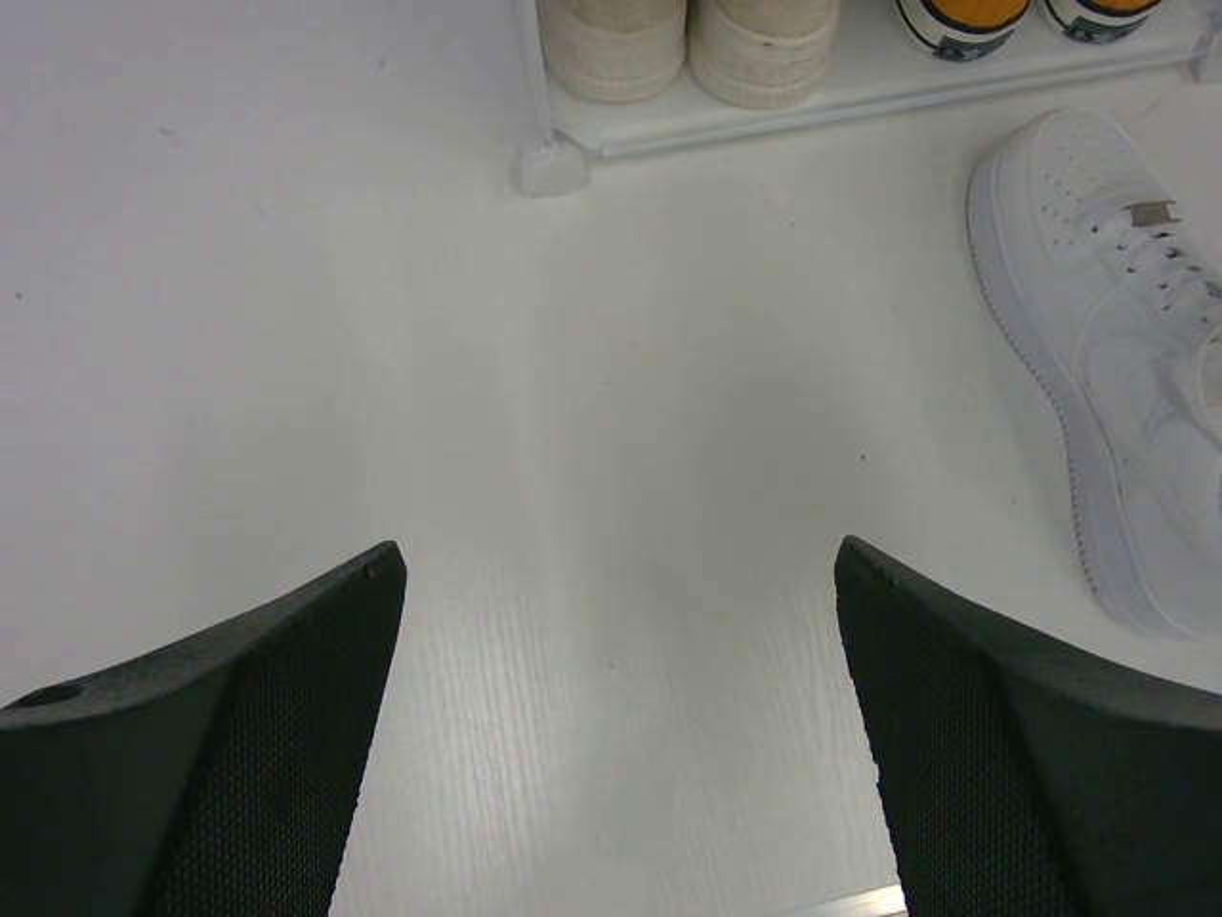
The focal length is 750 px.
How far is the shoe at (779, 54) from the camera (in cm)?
40.0
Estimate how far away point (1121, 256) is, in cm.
34.1
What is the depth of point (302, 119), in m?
0.431
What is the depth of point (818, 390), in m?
0.402
